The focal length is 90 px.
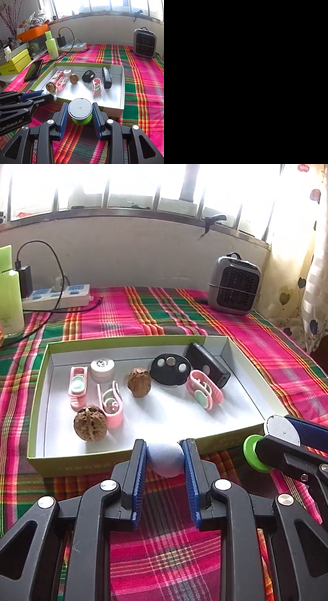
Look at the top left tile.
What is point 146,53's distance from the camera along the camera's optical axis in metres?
0.305

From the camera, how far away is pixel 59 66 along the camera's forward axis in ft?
1.042

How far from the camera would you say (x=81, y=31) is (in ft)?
1.858

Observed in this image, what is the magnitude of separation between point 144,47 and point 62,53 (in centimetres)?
44.6

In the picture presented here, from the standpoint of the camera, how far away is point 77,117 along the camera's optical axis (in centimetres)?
10.4

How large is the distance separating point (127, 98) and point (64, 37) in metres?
0.495

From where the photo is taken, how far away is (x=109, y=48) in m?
0.436

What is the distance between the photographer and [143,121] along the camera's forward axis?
0.442 feet

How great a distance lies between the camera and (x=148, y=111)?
0.484ft

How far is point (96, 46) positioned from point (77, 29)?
230mm

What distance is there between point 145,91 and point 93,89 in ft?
0.480

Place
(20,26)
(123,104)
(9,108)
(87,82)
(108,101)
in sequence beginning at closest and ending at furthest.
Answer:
(9,108), (123,104), (108,101), (87,82), (20,26)

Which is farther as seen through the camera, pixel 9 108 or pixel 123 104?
pixel 123 104

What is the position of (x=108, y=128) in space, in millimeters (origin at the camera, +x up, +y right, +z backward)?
(-45, 26, -73)

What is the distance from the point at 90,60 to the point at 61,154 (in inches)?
12.91

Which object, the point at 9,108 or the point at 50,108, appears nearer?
the point at 9,108

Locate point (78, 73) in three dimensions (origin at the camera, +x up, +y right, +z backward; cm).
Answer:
(2.7, -1.2, -29.2)

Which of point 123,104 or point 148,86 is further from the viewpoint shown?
point 148,86

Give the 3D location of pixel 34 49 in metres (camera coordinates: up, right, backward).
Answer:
(0.253, -0.359, -0.563)

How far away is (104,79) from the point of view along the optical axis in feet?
0.720

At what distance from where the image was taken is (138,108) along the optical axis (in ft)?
0.531

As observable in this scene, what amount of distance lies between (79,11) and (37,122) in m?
0.703

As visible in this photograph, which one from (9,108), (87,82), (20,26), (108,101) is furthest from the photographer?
(20,26)
